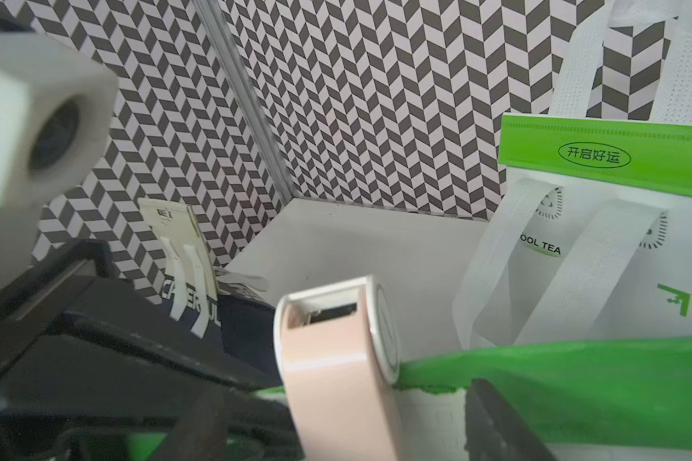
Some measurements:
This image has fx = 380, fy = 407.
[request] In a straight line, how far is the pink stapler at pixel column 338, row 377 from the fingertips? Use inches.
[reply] 0.4 inches.
